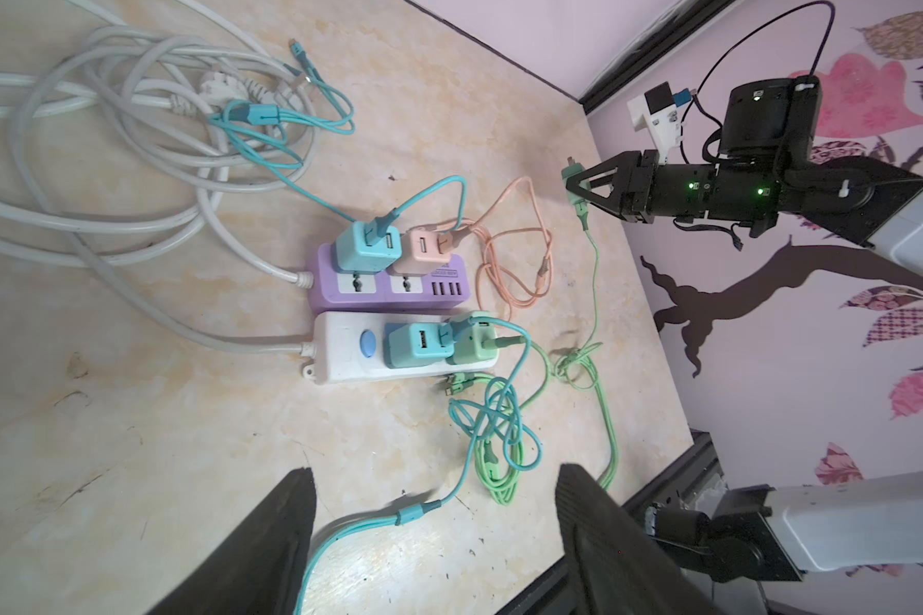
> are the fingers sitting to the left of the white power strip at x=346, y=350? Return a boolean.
false
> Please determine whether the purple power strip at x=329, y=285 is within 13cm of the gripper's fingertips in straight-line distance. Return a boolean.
false
